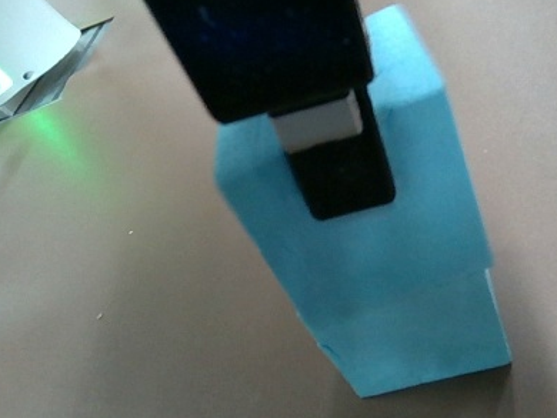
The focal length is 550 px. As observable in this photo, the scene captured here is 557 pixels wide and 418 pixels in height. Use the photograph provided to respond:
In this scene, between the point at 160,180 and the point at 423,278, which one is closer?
the point at 423,278

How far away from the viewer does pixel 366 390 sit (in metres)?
0.210

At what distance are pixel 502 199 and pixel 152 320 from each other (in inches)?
7.64

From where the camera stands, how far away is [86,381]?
0.296 meters

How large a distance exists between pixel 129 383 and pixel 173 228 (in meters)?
0.109

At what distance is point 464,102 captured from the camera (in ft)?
1.049

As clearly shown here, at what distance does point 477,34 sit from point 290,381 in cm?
26.4

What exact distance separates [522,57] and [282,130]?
26.3cm

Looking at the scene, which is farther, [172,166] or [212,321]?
[172,166]

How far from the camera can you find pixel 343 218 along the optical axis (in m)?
0.147

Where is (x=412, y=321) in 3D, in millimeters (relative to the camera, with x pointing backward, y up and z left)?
(-180, -38, -45)

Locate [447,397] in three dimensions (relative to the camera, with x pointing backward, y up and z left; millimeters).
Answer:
(-199, -71, -64)

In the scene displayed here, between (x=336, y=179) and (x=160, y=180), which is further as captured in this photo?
(x=160, y=180)

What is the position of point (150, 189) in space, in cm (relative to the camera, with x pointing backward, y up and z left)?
(-41.0, 1.3, 8.9)

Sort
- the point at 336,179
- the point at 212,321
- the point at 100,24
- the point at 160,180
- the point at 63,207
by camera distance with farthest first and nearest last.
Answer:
the point at 100,24
the point at 63,207
the point at 160,180
the point at 212,321
the point at 336,179

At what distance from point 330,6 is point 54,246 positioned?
0.360 meters

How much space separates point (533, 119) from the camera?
284 millimetres

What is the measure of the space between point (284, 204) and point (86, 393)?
0.662 ft

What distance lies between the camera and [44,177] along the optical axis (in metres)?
0.502

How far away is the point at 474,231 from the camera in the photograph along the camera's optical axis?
0.151 m

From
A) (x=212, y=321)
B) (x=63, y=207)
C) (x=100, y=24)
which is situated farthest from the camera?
(x=100, y=24)

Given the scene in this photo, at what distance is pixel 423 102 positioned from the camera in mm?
122

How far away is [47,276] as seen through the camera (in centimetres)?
38.7
